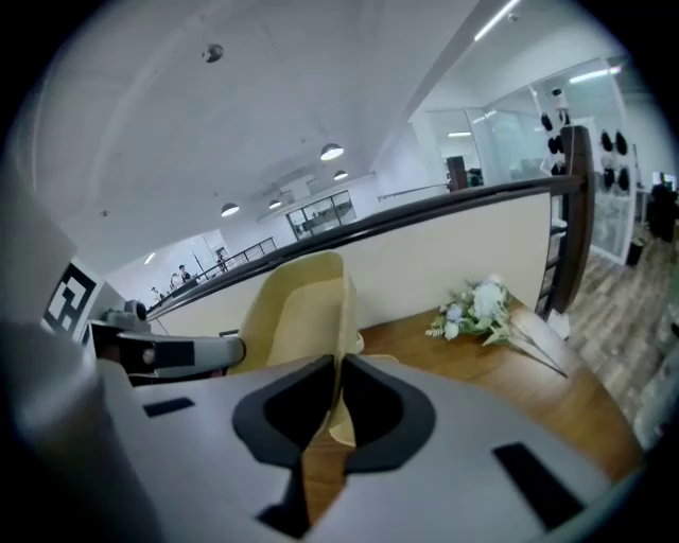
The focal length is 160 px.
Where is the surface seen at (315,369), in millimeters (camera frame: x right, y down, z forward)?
(-15, 54, 85)

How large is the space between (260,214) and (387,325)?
261.01 inches

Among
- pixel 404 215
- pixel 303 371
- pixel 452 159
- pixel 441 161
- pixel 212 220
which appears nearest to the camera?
pixel 303 371

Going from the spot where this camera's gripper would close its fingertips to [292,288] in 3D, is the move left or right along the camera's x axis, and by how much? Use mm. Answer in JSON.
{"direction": "left", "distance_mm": 53}

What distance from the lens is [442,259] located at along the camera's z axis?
354 millimetres

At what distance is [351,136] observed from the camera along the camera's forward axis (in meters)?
3.533

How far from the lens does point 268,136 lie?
2.619 m

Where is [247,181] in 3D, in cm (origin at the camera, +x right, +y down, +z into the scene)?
(-274.5, -276.8, 393.8)

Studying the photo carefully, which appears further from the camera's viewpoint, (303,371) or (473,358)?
(473,358)

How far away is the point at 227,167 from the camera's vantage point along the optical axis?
2.892 meters

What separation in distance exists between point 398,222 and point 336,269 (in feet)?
0.802

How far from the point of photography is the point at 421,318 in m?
0.399

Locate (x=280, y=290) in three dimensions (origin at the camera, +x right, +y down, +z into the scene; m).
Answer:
(-0.073, 0.017, 0.186)

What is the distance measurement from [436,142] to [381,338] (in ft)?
10.536

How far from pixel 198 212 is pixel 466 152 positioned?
6.524 m

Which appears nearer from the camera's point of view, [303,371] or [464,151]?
[303,371]

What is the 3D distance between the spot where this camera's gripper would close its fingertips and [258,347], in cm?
9.0

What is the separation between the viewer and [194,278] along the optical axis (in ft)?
12.503

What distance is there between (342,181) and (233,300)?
5.958 m

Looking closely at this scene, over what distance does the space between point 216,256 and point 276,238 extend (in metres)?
2.358

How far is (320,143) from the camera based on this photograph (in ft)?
11.771

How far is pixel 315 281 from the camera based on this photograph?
0.610 feet

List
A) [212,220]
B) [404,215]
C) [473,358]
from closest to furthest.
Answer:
1. [473,358]
2. [404,215]
3. [212,220]

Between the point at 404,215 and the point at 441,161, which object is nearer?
the point at 404,215

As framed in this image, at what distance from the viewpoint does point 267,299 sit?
0.565 ft

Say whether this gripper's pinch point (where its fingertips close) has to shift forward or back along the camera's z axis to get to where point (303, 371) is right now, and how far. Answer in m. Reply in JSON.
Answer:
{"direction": "back", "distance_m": 0.026}

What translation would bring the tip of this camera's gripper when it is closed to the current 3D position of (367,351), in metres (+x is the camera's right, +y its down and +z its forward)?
(0.073, 0.136, 0.268)
